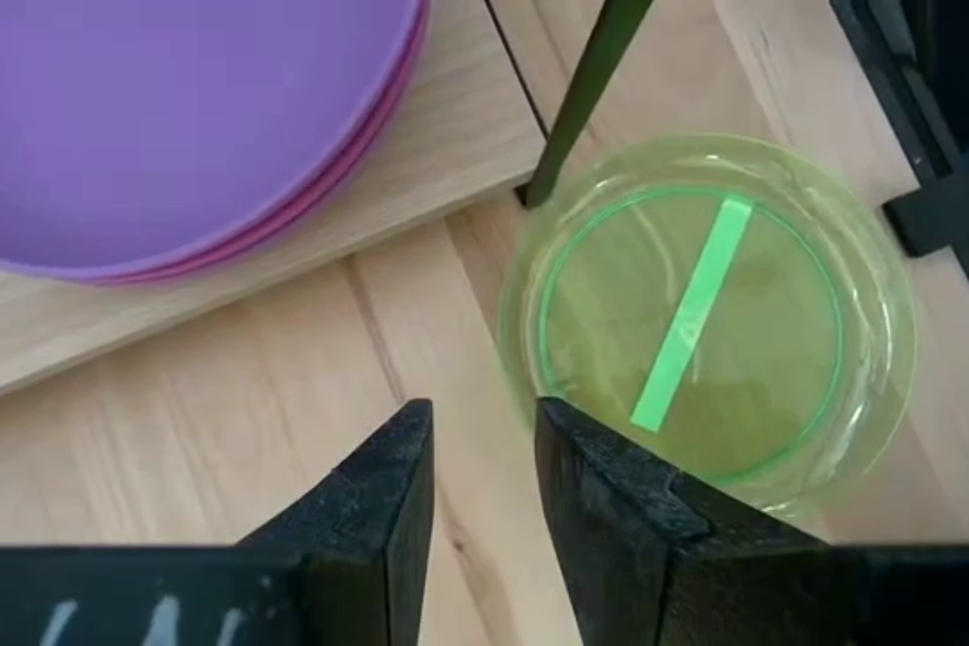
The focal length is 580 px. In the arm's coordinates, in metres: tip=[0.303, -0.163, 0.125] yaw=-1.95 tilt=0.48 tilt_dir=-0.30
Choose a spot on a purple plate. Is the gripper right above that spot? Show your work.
Purple plate: pixel (90, 133)
Where the gripper would land: (471, 416)
Gap right in the image ≈ -0.135 m
Gap up in the image ≈ 0.100 m
Image right, in the arm's axes = (cos(yaw), sin(yaw)) = (cos(-1.95), sin(-1.95)) = (-0.370, -0.929)
Image up, in the arm's axes = (-sin(yaw), cos(yaw)) = (0.929, -0.370)
Move = gap right × image right + gap up × image up = -0.135 × (-0.370, -0.929) + 0.100 × (0.929, -0.370) = (0.143, 0.088) m
Target = tip + move = (0.303, -0.163) + (0.143, 0.088) = (0.446, -0.075) m
Distance to move = √(0.143² + 0.088²) = 0.168 m
Lined up (within 0.02 m)? 0.168 ≥ 0.02, so no
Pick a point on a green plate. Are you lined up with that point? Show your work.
Green plate: pixel (707, 304)
Where the gripper would land: (471, 416)
Gap right in the image ≈ 0.096 m
Gap up in the image ≈ 0.046 m
Image right, in the arm's axes = (cos(yaw), sin(yaw)) = (cos(-1.95), sin(-1.95)) = (-0.370, -0.929)
Image up, in the arm's axes = (-sin(yaw), cos(yaw)) = (0.929, -0.370)
Move = gap right × image right + gap up × image up = 0.096 × (-0.370, -0.929) + 0.046 × (0.929, -0.370) = (0.007, -0.106) m
Target = tip + move = (0.303, -0.163) + (0.007, -0.106) = (0.310, -0.269) m
Distance to move = √(0.007² + (-0.106)²) = 0.106 m
Lined up (within 0.02 m)? 0.106 ≥ 0.02, so no
